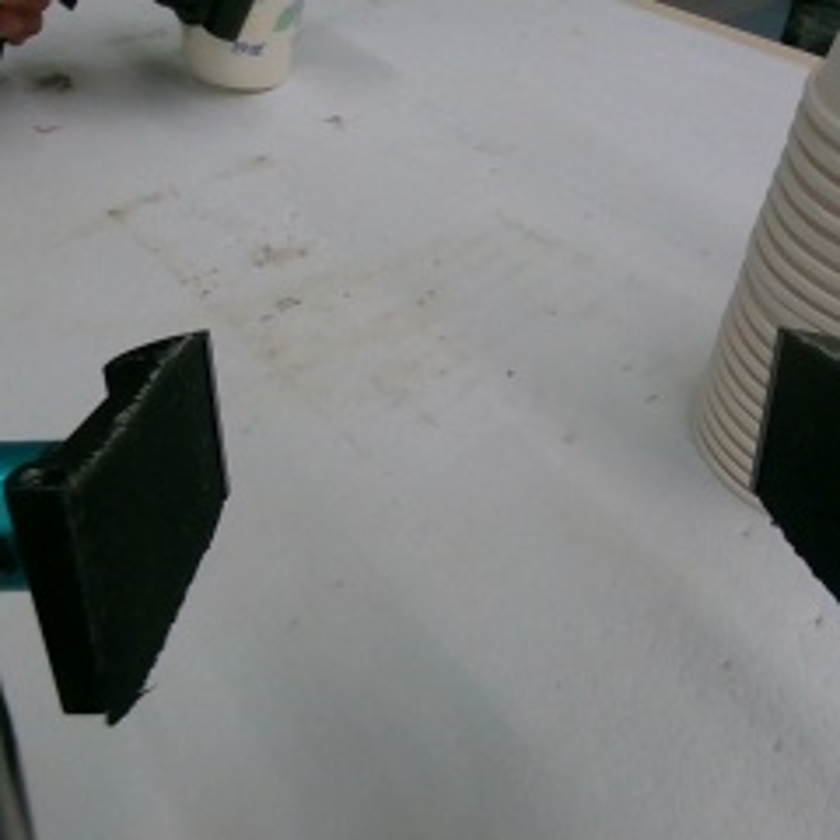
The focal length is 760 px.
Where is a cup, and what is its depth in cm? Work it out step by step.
Pixel: (246, 61)
Edge pixels: (183, 45), (292, 45)
Size in pixels = 292 − 183 = 109 px
Actual size ≈ 5.4 cm
Distance = focal length × actual size ÷ size in pixels = 760 × 5.4 ÷ 109 = 37.7 cm
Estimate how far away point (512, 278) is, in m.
0.279
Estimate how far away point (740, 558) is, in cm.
19.5
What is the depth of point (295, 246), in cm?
29.1
